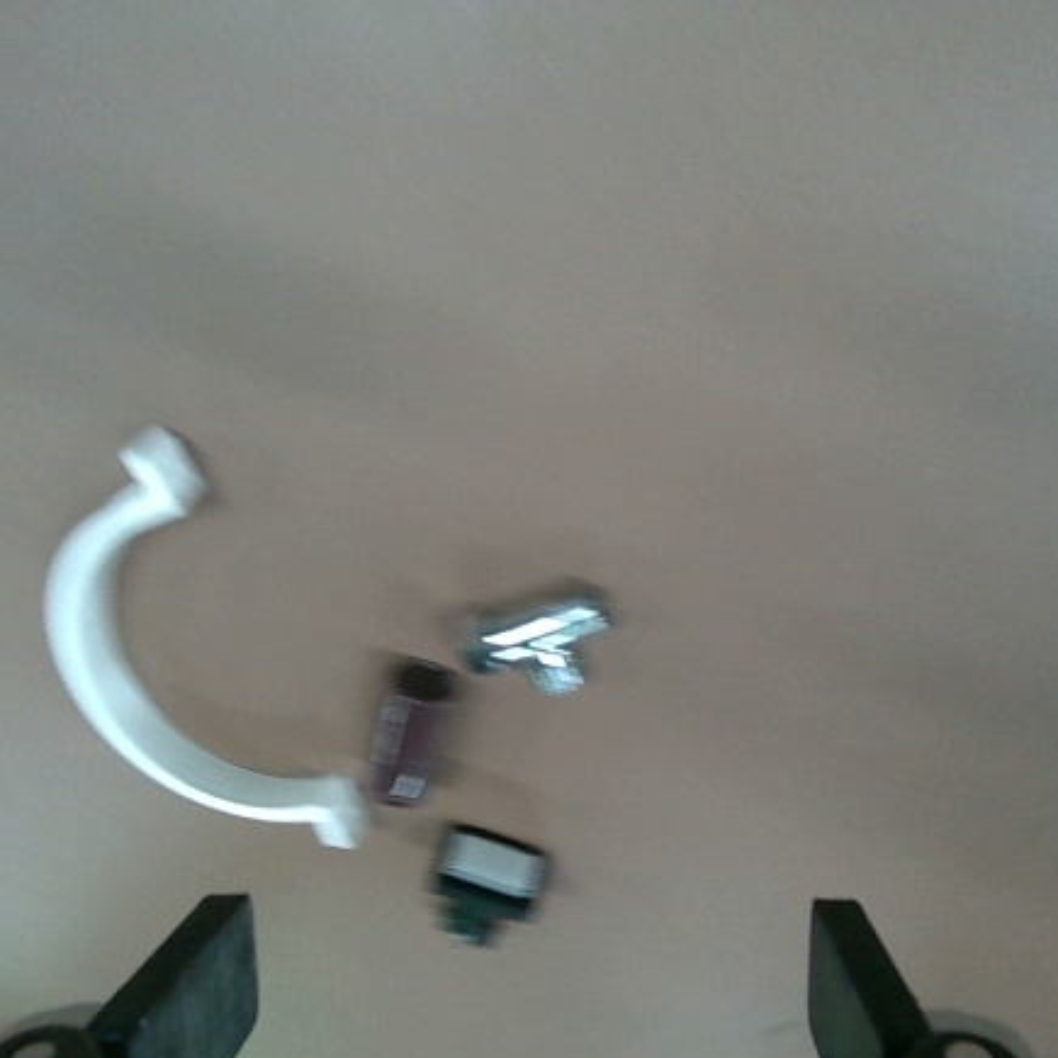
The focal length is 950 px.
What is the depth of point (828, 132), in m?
0.301
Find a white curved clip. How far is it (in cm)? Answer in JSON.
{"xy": [91, 653], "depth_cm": 41.5}
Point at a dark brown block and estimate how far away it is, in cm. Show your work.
Pixel: (407, 733)
Edges: (395, 802), (427, 662)
Span in pixels = sqrt((427 - 395)^2 + (802 - 662)^2) = 144 px
Physical span: about 6.4 cm
Depth = focal length * physical span / span in pixels = 950 * 6.4 / 144 = 42.2 cm
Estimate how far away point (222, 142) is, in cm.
32.4
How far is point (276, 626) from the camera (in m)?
0.413
